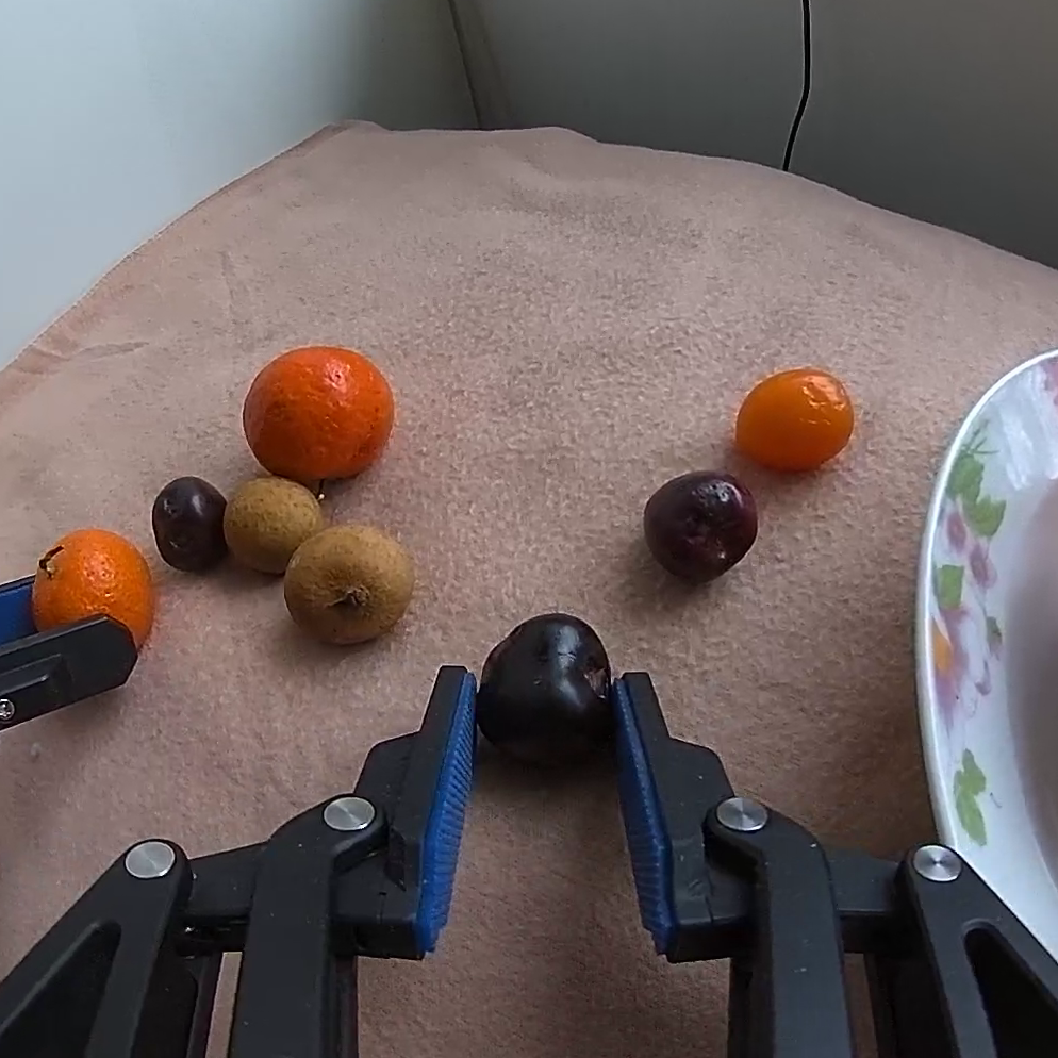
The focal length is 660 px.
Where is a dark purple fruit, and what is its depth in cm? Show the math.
Position in the image: (543, 687)
Endpoints: (544, 614), (544, 758)
Size in pixels = 758 - 614 = 144 px
Real size ~ 2.6 cm
Distance from the camera = focal length * real size / size in pixels = 660 * 2.6 / 144 = 11.9 cm
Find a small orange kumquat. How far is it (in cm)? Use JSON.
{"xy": [795, 418], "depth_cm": 13.8}
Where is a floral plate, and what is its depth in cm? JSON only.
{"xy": [1022, 789], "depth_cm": 8.4}
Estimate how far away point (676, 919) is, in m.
0.064
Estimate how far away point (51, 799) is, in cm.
12.6
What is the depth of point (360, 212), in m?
0.267
